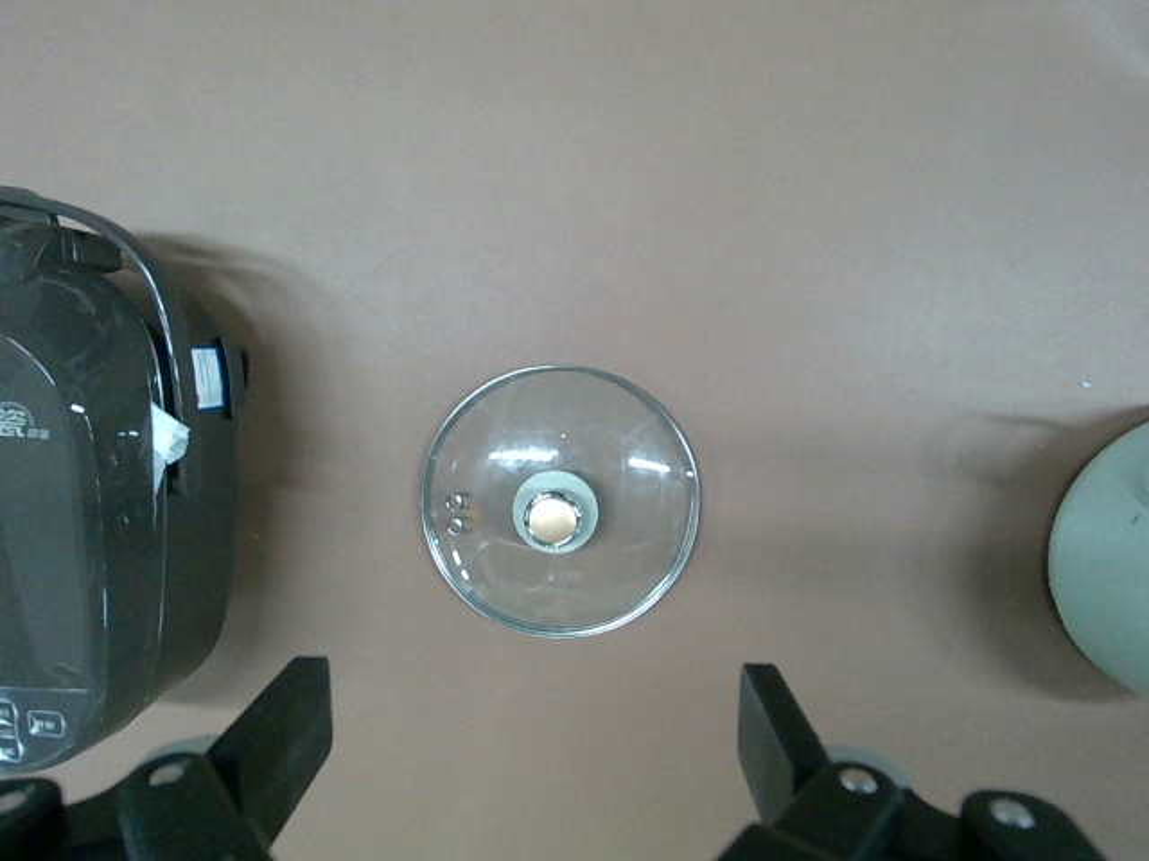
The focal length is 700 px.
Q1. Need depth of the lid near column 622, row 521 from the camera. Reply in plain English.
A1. As far as I can tell, the lid near column 622, row 521 is 23.8 inches from the camera.

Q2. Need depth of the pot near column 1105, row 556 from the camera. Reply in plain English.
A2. As far as I can tell, the pot near column 1105, row 556 is 20.2 inches from the camera.

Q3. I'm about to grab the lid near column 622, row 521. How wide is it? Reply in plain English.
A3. The estimated width of the lid near column 622, row 521 is 9.5 inches.

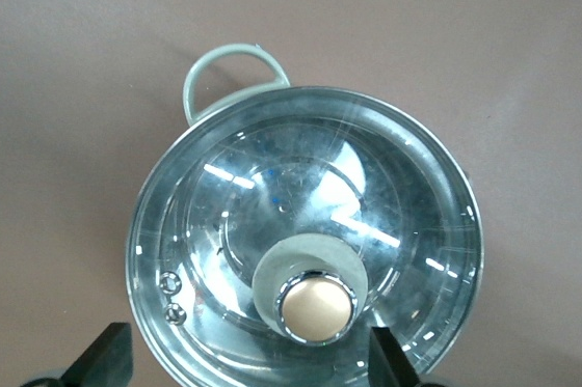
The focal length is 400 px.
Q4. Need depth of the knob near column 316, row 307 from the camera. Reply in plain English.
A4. As far as I can tell, the knob near column 316, row 307 is 8.4 inches from the camera.

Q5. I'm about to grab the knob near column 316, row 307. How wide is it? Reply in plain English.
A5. The estimated width of the knob near column 316, row 307 is 2.4 inches.

